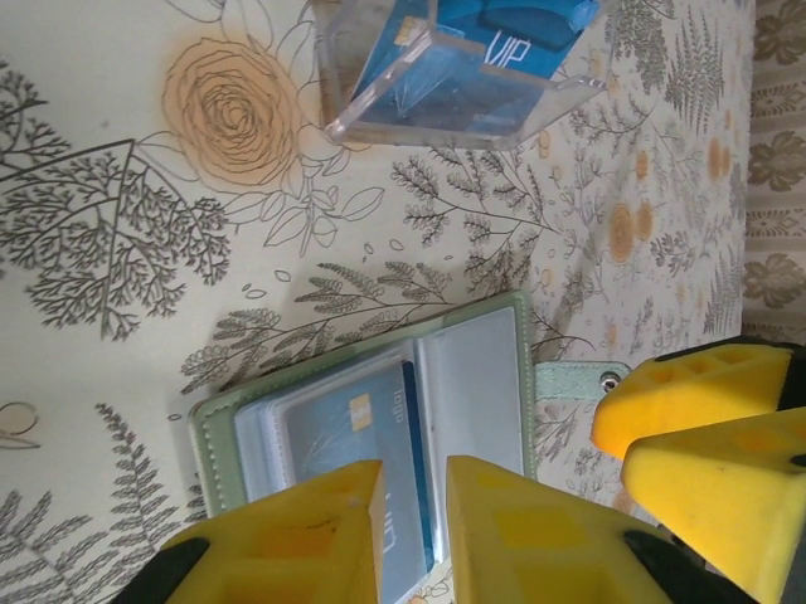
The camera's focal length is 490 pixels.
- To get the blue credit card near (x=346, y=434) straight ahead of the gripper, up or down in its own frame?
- down
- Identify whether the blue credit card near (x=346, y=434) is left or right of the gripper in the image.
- left
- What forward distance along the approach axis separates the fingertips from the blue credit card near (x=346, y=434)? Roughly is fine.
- 0.05 meters
